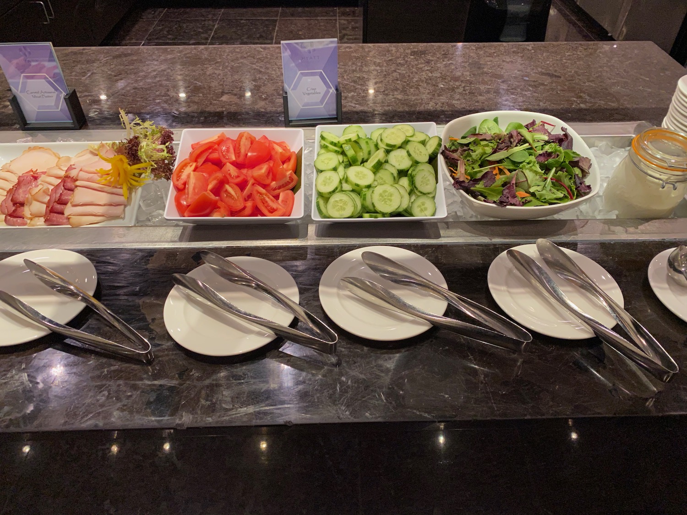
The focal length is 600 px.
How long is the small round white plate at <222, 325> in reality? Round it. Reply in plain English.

The longest side of the small round white plate at <222, 325> is approximately 0.16 m.

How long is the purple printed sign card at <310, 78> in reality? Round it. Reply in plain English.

The longest side of the purple printed sign card at <310, 78> is approximately 0.12 m.

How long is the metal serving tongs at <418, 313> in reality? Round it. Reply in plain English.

The longest side of the metal serving tongs at <418, 313> is approximately 0.23 m.

